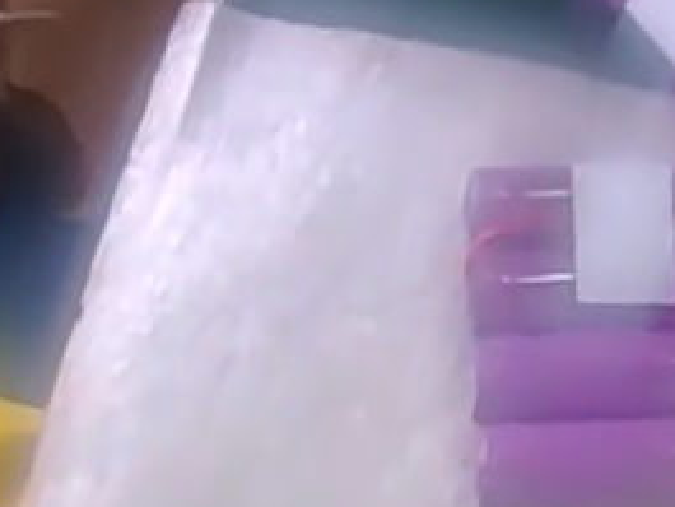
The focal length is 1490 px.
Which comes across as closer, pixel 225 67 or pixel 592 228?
pixel 592 228

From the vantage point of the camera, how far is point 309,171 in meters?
0.33

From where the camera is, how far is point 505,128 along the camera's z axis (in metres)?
0.33

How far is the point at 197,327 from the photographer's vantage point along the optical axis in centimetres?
31.6

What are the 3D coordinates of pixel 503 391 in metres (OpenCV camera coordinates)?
(0.033, 0.027, 0.297)

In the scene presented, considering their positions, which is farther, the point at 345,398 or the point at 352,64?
the point at 352,64

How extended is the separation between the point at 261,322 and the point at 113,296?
0.03 meters

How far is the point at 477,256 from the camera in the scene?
305 mm

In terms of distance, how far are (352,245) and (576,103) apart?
0.06 m

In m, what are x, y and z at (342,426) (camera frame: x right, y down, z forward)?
(0.001, 0.035, 0.306)

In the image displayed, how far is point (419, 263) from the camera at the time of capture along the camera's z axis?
0.32 metres

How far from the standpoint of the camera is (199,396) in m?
0.31

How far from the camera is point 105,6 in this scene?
30.45 inches

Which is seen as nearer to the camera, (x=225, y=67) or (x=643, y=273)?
(x=643, y=273)

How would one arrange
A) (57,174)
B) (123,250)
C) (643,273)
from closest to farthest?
(643,273), (123,250), (57,174)

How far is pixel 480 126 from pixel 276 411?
7.9 centimetres

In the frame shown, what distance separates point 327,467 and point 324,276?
0.04 meters

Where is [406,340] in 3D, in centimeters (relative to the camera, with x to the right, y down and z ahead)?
(1.4, 1.8, 31.3)

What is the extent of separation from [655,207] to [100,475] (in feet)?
0.41

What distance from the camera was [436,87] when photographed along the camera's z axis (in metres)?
0.34

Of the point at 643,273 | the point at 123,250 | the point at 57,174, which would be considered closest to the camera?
the point at 643,273

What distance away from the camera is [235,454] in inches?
11.96

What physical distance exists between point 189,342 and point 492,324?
0.06 metres
